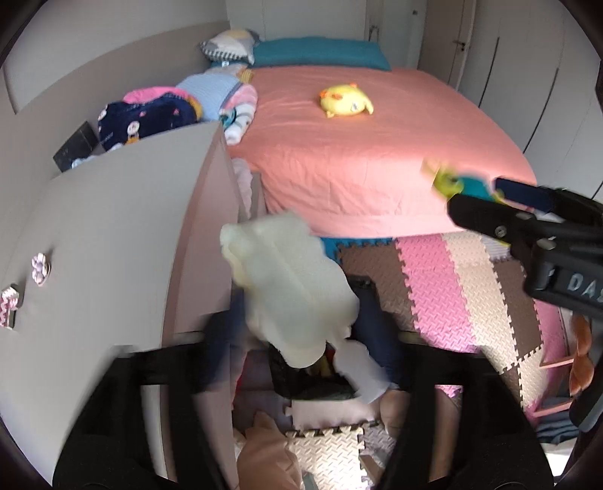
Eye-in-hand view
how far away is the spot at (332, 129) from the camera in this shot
about 77.6 centimetres
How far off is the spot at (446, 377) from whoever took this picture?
about 5.5 centimetres
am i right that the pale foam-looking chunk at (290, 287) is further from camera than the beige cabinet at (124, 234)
no
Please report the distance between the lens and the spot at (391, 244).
about 104.6 centimetres
